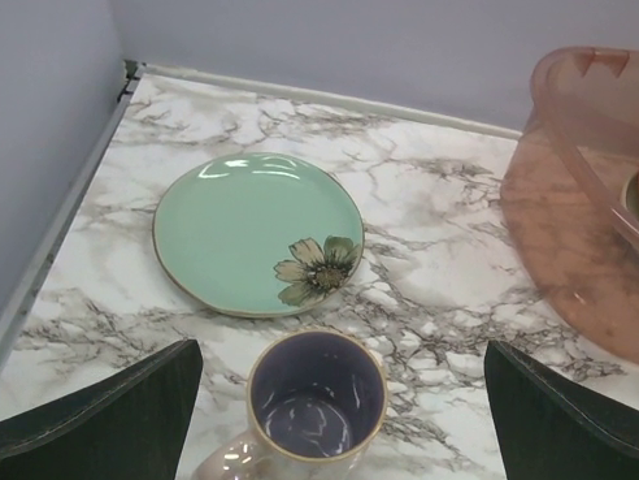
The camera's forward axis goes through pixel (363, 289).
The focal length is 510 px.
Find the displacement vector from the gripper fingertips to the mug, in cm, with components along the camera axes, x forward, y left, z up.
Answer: [22.8, 2.7, -5.8]
